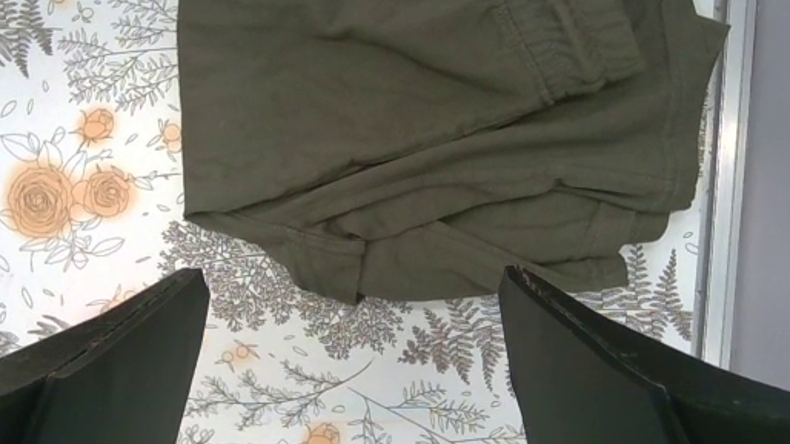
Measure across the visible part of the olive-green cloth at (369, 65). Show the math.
Actual size ≈ 27.8 cm
Opposite edges: (180, 65), (712, 65)
Size in the image = 712 − 180 = 532 px
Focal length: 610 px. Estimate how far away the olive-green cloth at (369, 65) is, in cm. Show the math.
Depth = focal length × actual size / size in the image = 610 × 27.8 / 532 = 31.9 cm
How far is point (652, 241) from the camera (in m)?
0.311
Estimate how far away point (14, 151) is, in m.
0.350
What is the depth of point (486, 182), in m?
0.310
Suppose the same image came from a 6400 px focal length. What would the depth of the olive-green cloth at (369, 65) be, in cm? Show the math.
Depth = focal length × actual size / size in the image = 6400 × 27.8 / 532 = 334.4 cm
